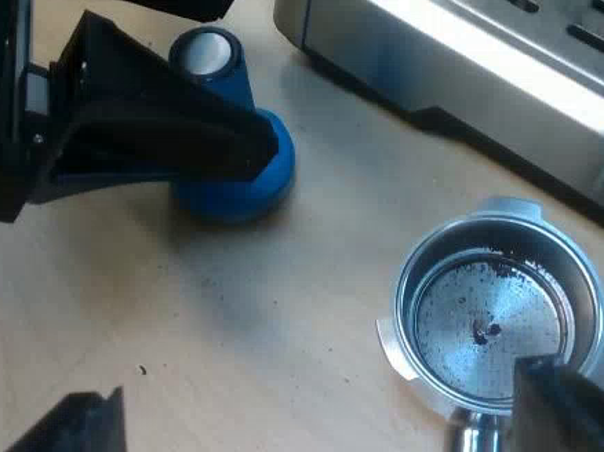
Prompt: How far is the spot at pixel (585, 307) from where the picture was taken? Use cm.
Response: Estimated at 23.9 cm.

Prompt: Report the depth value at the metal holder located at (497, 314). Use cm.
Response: Roughly 25.4 cm from the viewpoint.

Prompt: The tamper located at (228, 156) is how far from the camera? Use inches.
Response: It's about 10.2 in away.

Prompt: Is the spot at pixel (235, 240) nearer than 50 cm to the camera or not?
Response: Yep

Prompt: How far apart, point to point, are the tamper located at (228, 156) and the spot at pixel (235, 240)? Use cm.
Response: Roughly 7.1 cm in a straight line.

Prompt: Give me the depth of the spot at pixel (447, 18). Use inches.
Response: About 11.9 in.

